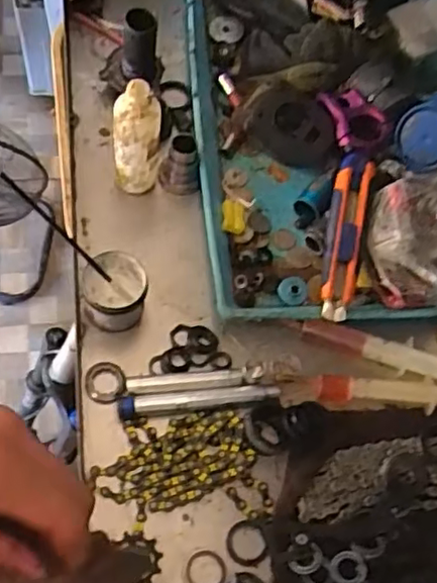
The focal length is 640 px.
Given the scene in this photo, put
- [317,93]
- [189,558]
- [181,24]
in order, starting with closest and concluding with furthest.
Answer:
1. [189,558]
2. [317,93]
3. [181,24]

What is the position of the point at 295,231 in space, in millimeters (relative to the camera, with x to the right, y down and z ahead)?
(71, -53, 624)

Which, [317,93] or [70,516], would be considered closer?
[70,516]

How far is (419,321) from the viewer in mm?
604

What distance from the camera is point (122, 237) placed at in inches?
24.37

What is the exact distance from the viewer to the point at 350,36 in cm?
69.2

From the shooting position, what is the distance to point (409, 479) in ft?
1.726

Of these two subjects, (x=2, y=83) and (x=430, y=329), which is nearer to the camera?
(x=430, y=329)

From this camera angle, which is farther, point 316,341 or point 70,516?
point 316,341

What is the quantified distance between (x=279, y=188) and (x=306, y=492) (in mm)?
295

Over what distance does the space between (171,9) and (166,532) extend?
0.555 meters

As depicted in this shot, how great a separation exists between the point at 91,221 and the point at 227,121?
0.577ft

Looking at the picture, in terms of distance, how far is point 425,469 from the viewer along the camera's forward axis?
0.532 meters

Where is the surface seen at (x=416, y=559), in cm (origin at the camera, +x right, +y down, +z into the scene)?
(15.8, 21.4, 50.2)

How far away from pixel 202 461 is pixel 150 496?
5.0 cm

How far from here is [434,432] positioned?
546 millimetres

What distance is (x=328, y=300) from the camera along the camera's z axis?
1.846ft

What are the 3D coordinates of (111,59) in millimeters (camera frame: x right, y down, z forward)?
(-111, -233, 687)

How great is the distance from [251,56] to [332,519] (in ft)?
1.557

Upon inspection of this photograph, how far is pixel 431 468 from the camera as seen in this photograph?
0.533m

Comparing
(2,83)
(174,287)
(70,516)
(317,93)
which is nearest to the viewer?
(70,516)

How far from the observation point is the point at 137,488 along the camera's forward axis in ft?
1.644

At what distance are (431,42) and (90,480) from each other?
1.761 ft
